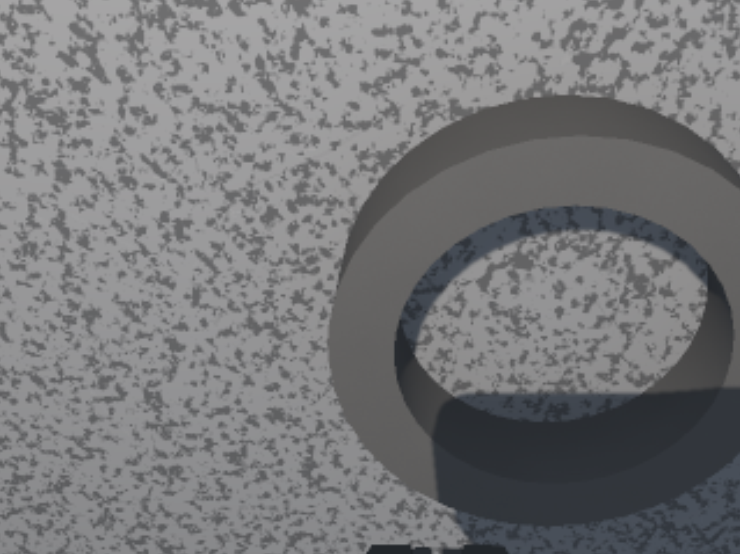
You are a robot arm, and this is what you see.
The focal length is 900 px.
Pixel (22, 427) is how far from the camera (centimeters)?
Around 25.2cm
Is pixel (202, 24) less than 26cm away from where the picture was taken?
Yep
How far from the camera would you say pixel (534, 420) is (centimeters)?
Around 23.8cm
How far into the scene is pixel (446, 84), counting from the camera (centimeters)?
Around 19.4cm
What's the camera's distance to pixel (216, 54) (centimeters)?
Around 19.5cm
